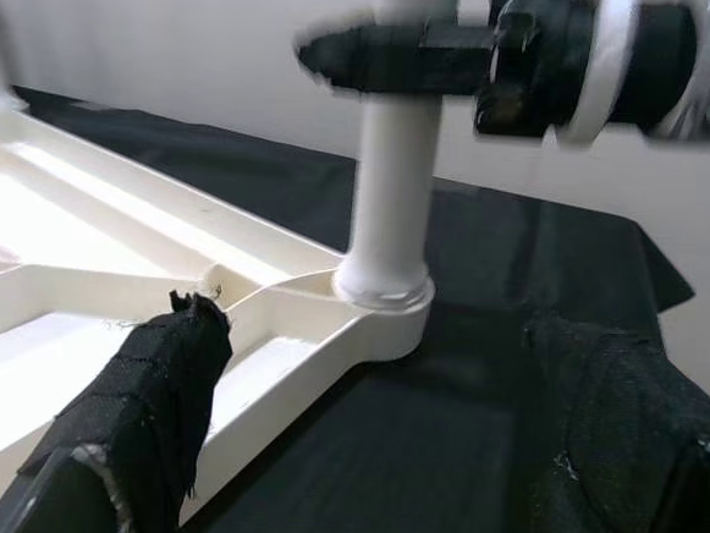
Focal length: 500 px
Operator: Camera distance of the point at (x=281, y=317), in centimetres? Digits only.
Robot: 29.3
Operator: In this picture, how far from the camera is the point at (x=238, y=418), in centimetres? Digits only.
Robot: 20.9
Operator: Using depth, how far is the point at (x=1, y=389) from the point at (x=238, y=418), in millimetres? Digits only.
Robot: 126
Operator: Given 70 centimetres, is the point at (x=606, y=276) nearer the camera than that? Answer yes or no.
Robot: Yes.
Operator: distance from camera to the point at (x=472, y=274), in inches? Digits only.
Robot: 15.3
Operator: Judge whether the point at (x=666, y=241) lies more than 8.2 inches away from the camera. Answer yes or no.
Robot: Yes.
